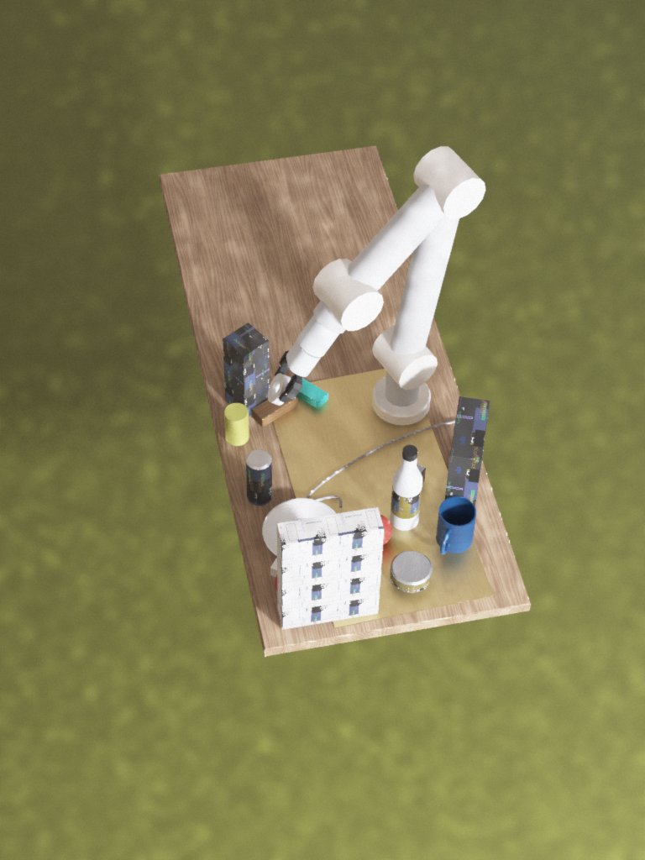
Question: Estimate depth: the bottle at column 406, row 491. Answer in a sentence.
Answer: The distance between the lens and the bottle at column 406, row 491 is 3.58 metres.

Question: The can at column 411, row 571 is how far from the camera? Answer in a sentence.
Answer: The distance from the camera to the can at column 411, row 571 is 3.58 metres.

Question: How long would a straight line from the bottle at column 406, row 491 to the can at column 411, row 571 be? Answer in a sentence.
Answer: The segment joining the bottle at column 406, row 491 and the can at column 411, row 571 has a length of 0.16 metres.

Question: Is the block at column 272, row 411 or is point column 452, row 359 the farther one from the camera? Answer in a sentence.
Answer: Of the block at column 272, row 411 and point column 452, row 359, the one farther from the camera is point column 452, row 359.

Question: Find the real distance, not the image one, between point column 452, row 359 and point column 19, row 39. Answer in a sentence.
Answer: The distance separating point column 452, row 359 and point column 19, row 39 is roughly 2.00 metres.

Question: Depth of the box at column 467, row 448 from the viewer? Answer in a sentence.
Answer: The camera depth at the box at column 467, row 448 is 3.54 metres.

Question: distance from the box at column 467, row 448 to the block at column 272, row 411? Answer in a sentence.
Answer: The block at column 272, row 411 lies at a distance from the box at column 467, row 448 of about 0.50 metres.

